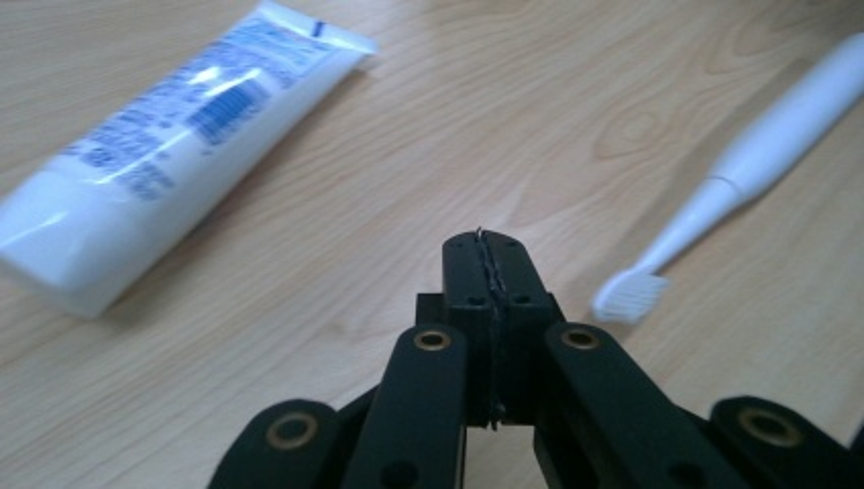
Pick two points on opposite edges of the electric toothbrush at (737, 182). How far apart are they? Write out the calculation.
Actual span ≈ 2.1 cm
Opposite edges: (715, 161), (753, 198)
Span in the image = √((753 - 715)² + (198 - 161)²) = 53 px
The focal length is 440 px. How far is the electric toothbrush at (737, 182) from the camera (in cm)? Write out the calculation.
Depth = focal length × actual span / span in the image = 440 × 2.1 / 53 = 17.4 cm
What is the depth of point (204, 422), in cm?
13.0
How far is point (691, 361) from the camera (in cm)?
15.4
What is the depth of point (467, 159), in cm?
18.7
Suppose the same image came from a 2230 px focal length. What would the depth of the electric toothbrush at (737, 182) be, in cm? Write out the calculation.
Depth = focal length × actual span / span in the image = 2230 × 2.1 / 53 = 88.4 cm
